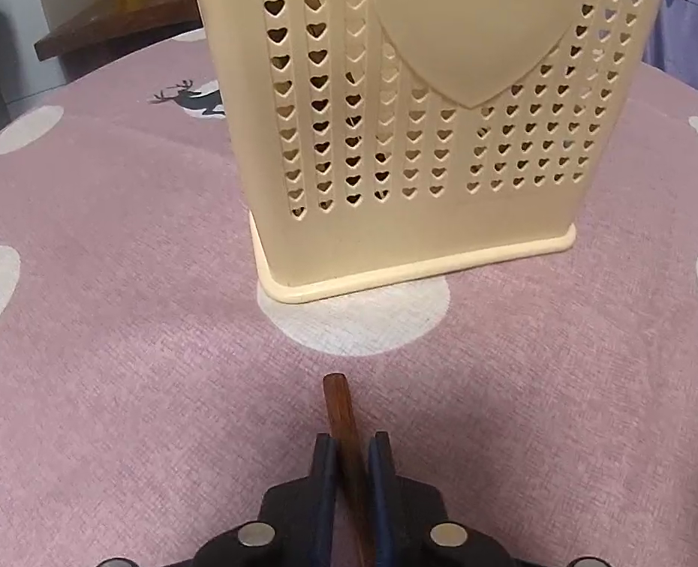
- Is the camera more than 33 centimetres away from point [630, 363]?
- no
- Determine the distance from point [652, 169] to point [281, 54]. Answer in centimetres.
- 23.5 centimetres
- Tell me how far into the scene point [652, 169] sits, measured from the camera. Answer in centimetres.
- 22.6 centimetres
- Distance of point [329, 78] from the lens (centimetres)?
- 10.5 centimetres
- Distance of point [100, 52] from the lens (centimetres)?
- 62.1 centimetres
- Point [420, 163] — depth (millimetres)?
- 134 millimetres
